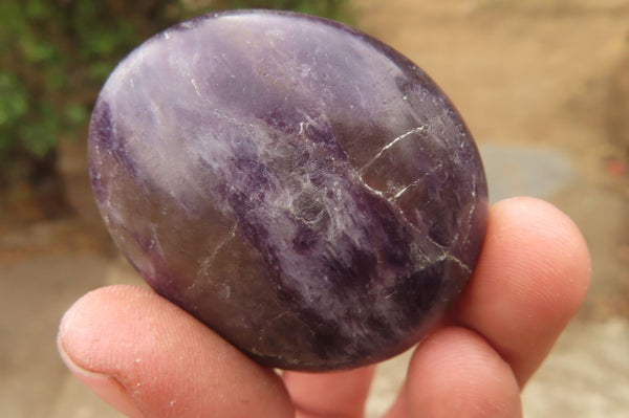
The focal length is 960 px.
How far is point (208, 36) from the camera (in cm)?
15.2
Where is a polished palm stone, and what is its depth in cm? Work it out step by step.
Location: (290, 187)
Endpoints: (108, 83), (463, 284)
Apparent span = √((463 − 108)² + (284 − 83)²) = 408 px
True span ≈ 6.3 cm
Distance from the camera = focal length × true span / apparent span = 960 × 6.3 / 408 = 14.8 cm
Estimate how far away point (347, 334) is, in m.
0.149
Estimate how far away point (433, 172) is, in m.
0.149
